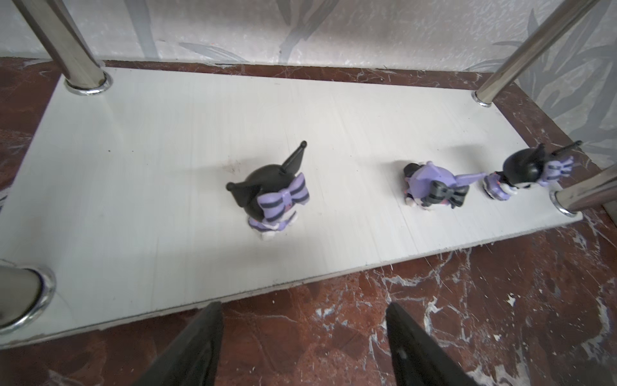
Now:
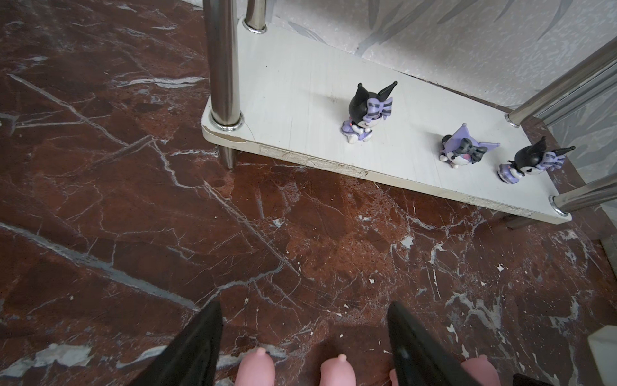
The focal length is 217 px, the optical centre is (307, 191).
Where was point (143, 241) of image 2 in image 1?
out of view
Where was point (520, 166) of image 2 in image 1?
[514, 182]
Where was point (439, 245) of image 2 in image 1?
[432, 305]
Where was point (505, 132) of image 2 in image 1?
[477, 119]
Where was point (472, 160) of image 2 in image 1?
[451, 204]
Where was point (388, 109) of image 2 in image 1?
[302, 195]
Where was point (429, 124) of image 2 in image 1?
[382, 150]
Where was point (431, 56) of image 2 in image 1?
[370, 38]
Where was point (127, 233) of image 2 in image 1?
out of view
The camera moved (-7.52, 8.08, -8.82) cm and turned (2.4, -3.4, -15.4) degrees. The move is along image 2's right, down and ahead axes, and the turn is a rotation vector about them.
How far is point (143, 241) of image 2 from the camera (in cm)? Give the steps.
Same point in image 1: out of view, so can't triangulate
Depth by eye ≈ 19.9 cm
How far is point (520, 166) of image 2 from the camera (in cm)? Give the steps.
Same point in image 1: (514, 182)
Lens distortion: small
With the camera's turn undone = (514, 182) rotated by (-2.4, 3.4, 15.4) degrees = (534, 251)
Shift in y = 251 - 166 = 85 px
Pixels from centre = 251 - 191 = 60 px
Depth = (focal length * move down - pixels from centre * move ahead) / shift = (217 * 8.08 - 60 * (-8.82)) / 85 = (1753.36 - (-529.2)) / 85 = 2282.56 / 85 = 26.9 cm
